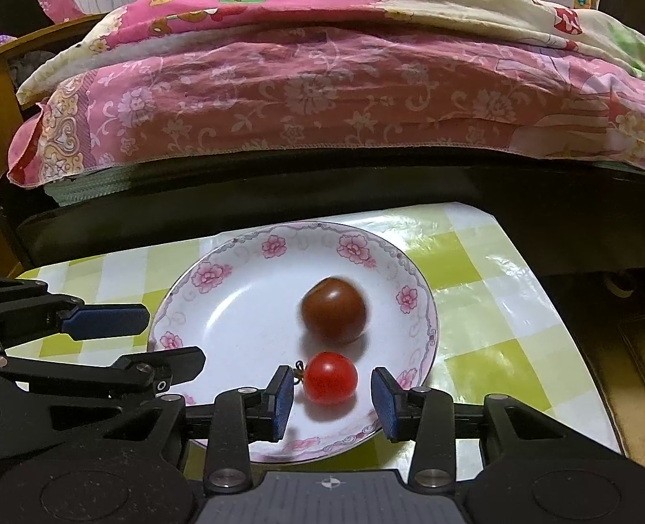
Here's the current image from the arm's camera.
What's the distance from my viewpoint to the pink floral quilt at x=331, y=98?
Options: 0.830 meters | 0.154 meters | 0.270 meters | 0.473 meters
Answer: 0.270 meters
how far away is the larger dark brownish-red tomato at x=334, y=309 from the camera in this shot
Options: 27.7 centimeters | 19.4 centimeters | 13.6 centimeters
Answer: 19.4 centimeters
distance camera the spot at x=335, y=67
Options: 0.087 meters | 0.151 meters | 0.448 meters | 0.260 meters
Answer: 0.260 meters
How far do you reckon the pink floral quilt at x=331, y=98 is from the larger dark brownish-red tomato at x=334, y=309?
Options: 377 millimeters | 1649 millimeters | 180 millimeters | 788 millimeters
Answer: 180 millimeters
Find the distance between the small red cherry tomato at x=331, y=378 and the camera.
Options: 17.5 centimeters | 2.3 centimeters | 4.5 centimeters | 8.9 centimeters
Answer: 17.5 centimeters
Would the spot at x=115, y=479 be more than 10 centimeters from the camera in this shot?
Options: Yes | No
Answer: No
